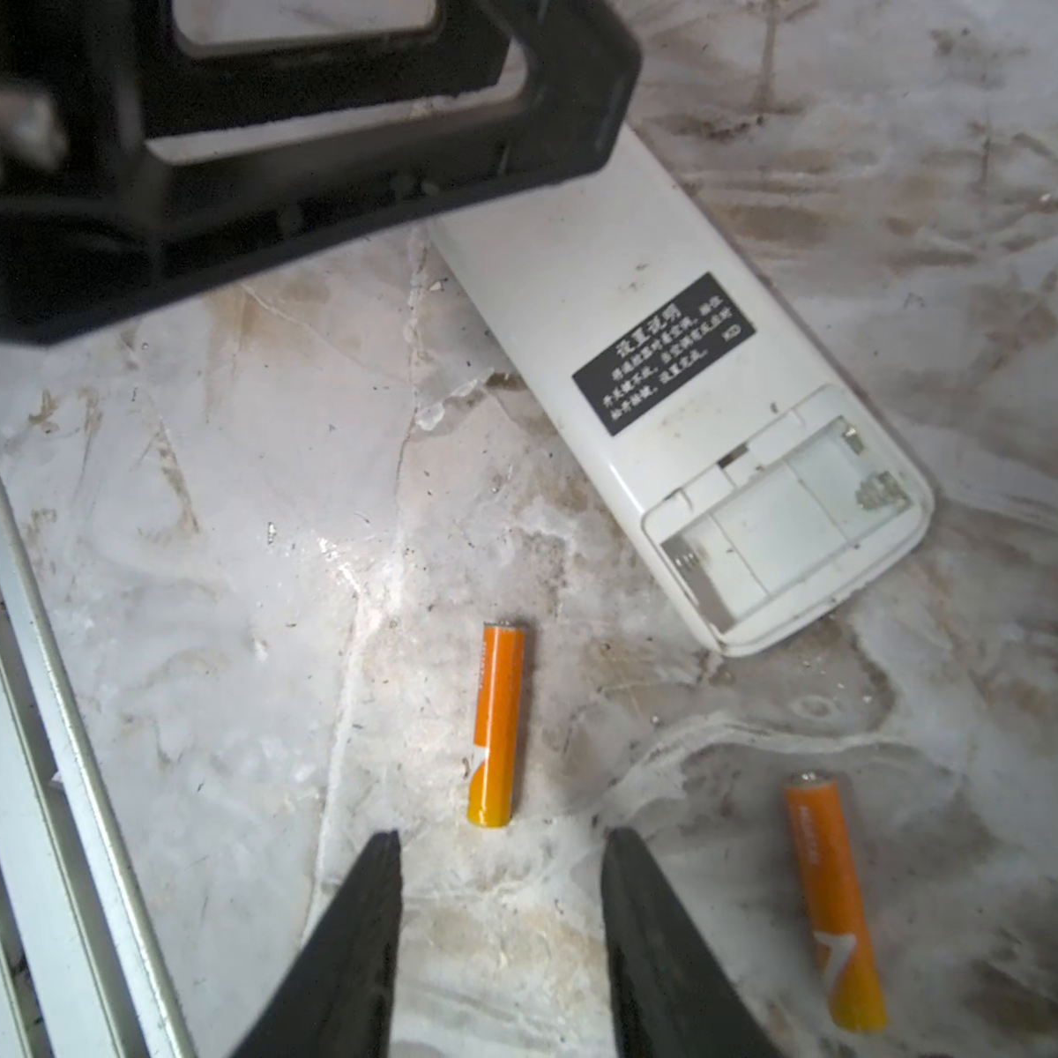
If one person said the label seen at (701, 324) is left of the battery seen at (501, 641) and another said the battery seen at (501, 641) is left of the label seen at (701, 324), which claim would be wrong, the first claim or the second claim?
the first claim

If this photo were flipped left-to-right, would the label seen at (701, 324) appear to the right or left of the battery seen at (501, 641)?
left

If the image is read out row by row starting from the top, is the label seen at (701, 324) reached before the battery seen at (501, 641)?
yes

